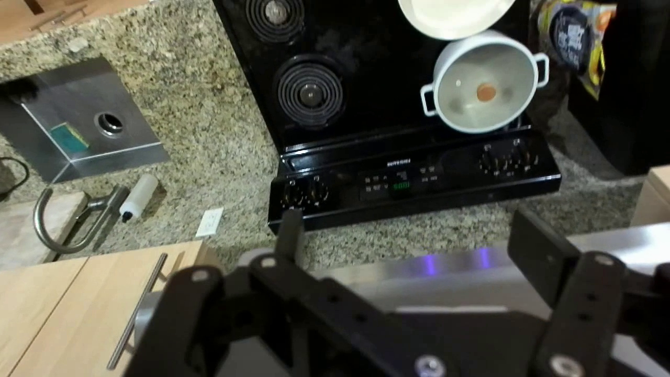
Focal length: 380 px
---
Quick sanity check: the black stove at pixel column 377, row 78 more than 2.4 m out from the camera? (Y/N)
N
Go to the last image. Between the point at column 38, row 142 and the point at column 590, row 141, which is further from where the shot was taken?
the point at column 38, row 142
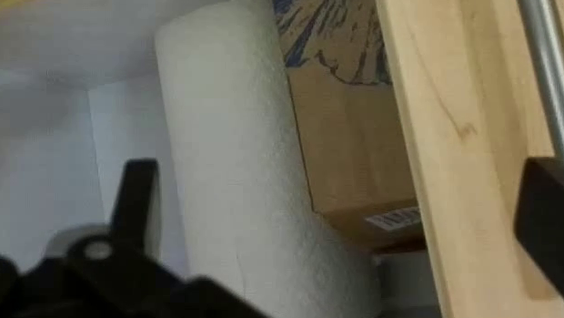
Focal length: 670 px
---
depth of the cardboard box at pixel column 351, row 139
0.398 m
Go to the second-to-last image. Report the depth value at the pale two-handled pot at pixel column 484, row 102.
0.998 m
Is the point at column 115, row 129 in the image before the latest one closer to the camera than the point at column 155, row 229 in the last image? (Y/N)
N
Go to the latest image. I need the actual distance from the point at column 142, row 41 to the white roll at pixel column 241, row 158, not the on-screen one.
0.165 m
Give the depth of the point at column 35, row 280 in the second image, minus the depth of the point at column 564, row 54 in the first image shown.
-0.793 m
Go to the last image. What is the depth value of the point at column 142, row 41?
0.605 m
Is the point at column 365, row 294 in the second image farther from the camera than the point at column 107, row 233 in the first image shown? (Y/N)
N
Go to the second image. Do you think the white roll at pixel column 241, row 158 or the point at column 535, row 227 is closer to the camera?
the point at column 535, row 227
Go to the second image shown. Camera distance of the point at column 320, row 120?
0.403 m
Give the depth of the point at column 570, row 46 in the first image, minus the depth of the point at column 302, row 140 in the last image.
0.466 m
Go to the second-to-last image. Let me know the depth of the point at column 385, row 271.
0.388 m
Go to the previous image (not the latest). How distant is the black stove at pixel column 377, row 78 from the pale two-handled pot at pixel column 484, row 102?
0.290 m
